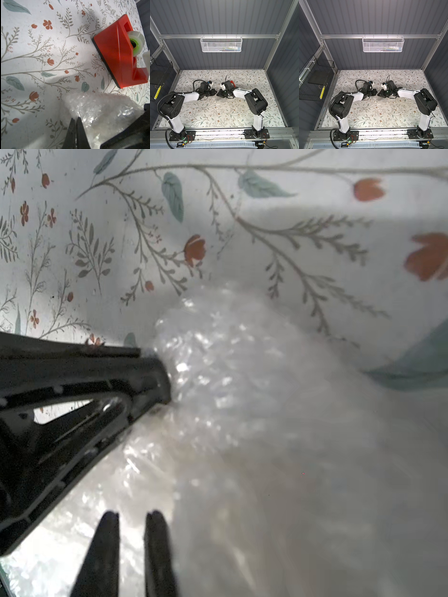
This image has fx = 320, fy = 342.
Estimate the camera's range to the point at (303,221). (Unit: cm) A rough figure will do.
Answer:
11
What's the distance from my viewpoint to the point at (61,330) (cm)? A rough figure will do.
Answer:
20
From the point at (303,221), how far is the point at (107,311) (cm)? A rough figure will do.
Answer:
11
How far from the camera would you say the point at (107,311) is (cm)? A rough figure will do.
Answer:
17
Camera distance of the point at (262,238) (cm)? A rough figure will do.
Answer:
12
